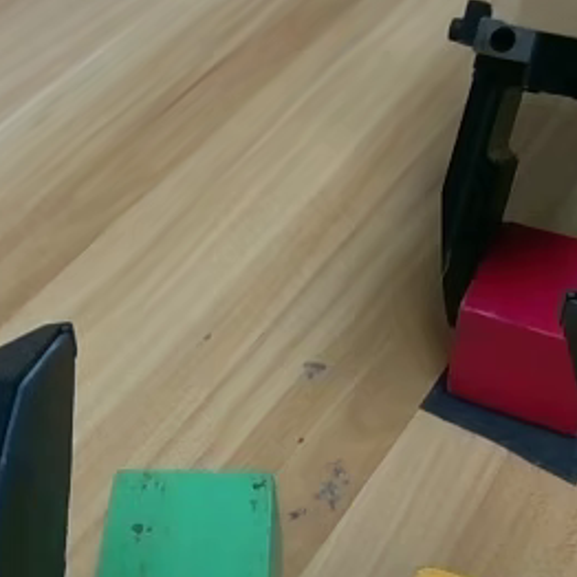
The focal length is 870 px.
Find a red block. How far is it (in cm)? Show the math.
Location: (509, 368)
Edges: (507, 413), (565, 237)
Size in the image = √((565 - 507)² + (413 - 237)²) = 185 px
Physical size ≈ 5.4 cm
Depth = focal length × physical size / size in the image = 870 × 5.4 / 185 = 25.4 cm
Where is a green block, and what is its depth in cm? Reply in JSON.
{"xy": [192, 549], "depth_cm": 19.5}
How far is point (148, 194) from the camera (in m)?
0.335
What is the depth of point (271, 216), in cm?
32.1
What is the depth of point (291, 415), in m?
0.265
